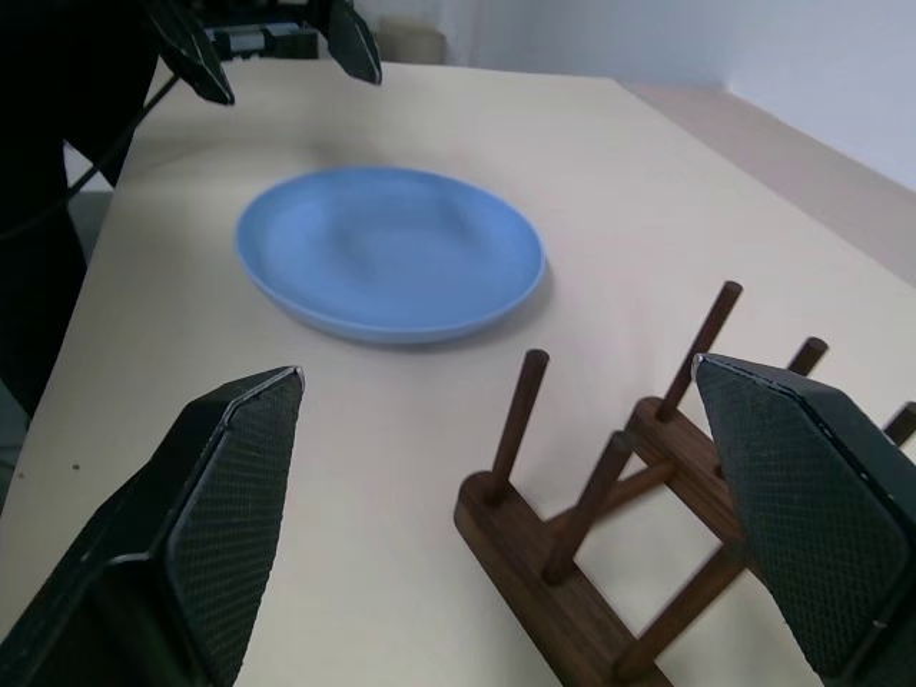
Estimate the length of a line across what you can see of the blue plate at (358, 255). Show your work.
Physical size ≈ 18.4 cm
Edges: (239, 255), (543, 255)
Size in pixels = 543 - 239 = 304 px
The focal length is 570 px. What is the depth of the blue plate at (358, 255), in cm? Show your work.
Distance = focal length × physical size / size in pixels = 570 × 18.4 / 304 = 34.5 cm
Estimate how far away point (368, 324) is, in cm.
30.2
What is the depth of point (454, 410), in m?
0.272
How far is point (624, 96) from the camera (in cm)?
75.2
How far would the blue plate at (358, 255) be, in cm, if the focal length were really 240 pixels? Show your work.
Distance = focal length × physical size / size in pixels = 240 × 18.4 / 304 = 14.5 cm
